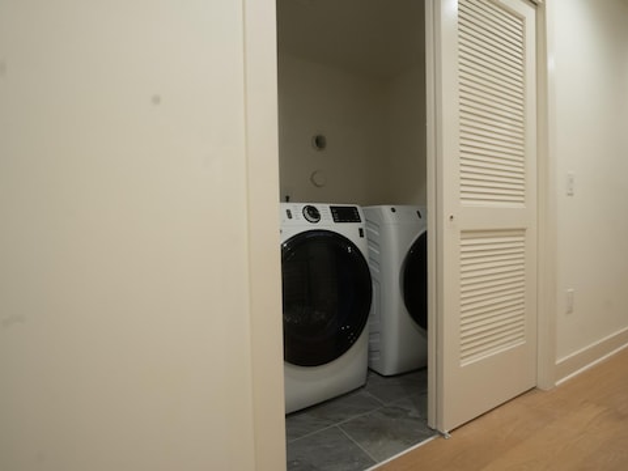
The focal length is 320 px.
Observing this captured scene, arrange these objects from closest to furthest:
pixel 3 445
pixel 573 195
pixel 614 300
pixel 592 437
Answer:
pixel 3 445
pixel 592 437
pixel 573 195
pixel 614 300

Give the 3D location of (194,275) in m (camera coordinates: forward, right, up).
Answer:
(0.71, -0.26, -0.09)

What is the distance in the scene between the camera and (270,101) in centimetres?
78

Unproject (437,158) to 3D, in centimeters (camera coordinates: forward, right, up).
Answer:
(115, 45, 28)

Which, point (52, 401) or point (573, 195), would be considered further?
point (573, 195)

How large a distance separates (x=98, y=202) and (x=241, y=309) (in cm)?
36

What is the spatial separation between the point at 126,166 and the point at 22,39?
249mm

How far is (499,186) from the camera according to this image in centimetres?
131

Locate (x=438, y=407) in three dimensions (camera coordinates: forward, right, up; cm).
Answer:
(118, 46, -64)

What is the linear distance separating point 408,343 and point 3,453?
1.55 m

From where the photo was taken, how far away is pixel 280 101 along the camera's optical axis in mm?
2295

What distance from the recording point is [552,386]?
4.82 feet

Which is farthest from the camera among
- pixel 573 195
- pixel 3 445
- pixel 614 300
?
pixel 614 300

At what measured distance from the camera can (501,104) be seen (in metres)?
1.31

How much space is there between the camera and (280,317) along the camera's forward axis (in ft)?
2.65

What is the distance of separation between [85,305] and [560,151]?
1904 mm

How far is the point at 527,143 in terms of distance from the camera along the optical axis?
1395 millimetres

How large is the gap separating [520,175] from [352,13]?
1281 millimetres

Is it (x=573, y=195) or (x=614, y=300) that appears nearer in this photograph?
(x=573, y=195)

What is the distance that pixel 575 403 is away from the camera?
52.8 inches

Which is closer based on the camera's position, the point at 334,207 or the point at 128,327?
the point at 128,327

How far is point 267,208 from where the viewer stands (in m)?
0.78

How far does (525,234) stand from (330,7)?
155cm
